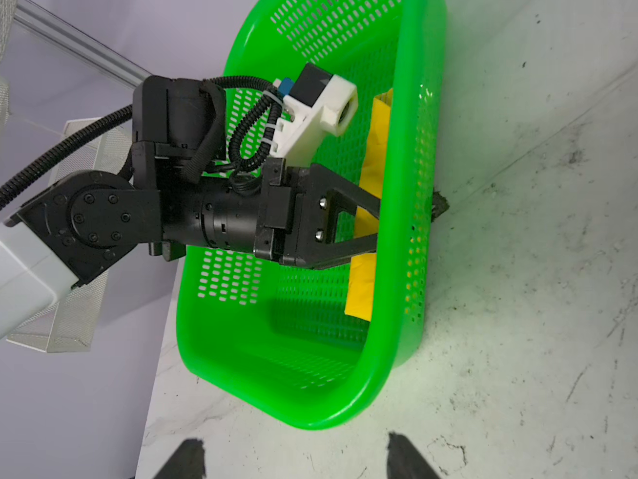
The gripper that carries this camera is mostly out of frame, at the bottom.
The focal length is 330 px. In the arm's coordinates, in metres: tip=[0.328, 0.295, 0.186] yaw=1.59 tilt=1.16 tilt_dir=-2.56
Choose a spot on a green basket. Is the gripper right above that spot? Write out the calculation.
Green basket: pixel (271, 340)
Where the gripper would land: (507, 435)
Offset right in the image ~ -0.197 m
Offset up in the image ~ 0.082 m
Image right, in the arm's axes = (cos(yaw), sin(yaw)) = (cos(1.59), sin(1.59)) = (-0.019, 1.000)
Image up, in the arm's axes = (-sin(yaw), cos(yaw)) = (-1.000, -0.019)
Move = offset right * image right + offset up * image up = -0.197 * (-0.019, 1.000) + 0.082 * (-1.000, -0.019) = (-0.078, -0.199) m
New position = tip + move = (0.328, 0.295) + (-0.078, -0.199) = (0.250, 0.096) m
Length of the move = sqrt((-0.078)**2 + (-0.199)**2) = 0.214 m
Lined up (within 0.02 m)? 0.214 >= 0.02, so no
